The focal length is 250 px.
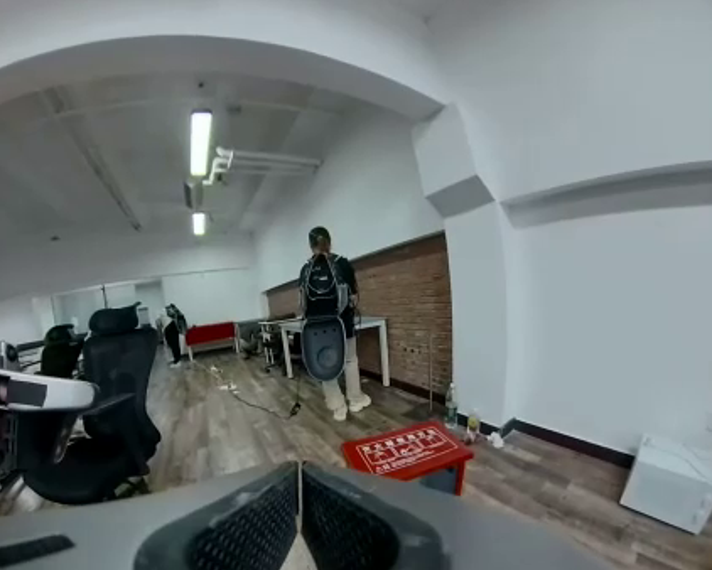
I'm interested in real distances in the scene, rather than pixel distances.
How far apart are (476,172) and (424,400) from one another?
182.7 cm

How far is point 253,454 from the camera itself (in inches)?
53.64

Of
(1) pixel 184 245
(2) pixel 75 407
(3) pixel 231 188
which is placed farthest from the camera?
(1) pixel 184 245

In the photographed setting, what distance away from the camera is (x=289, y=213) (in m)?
4.214

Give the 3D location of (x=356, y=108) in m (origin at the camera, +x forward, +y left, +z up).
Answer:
(2.587, -0.069, 1.869)

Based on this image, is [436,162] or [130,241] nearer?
[436,162]

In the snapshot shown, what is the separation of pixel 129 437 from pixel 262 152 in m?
3.084

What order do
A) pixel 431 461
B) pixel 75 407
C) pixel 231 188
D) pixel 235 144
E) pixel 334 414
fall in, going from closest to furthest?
pixel 75 407, pixel 431 461, pixel 334 414, pixel 235 144, pixel 231 188

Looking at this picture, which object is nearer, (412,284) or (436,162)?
(436,162)

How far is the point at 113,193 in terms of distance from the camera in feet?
9.995

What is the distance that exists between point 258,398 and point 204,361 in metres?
2.818

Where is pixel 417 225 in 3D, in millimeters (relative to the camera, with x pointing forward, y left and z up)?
(2132, -500, 488)

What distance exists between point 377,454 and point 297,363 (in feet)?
10.459

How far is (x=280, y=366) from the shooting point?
12.061 ft

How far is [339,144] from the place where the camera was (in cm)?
290.2

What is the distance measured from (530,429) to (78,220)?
7439mm

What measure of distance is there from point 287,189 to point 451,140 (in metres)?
3.216

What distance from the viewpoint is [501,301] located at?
4.967 feet

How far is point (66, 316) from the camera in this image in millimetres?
3452

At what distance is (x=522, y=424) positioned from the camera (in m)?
1.467

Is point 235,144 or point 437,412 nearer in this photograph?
point 437,412

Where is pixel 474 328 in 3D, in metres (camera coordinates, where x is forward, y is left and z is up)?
(1.661, -0.793, -0.259)

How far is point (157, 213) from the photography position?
4416 millimetres
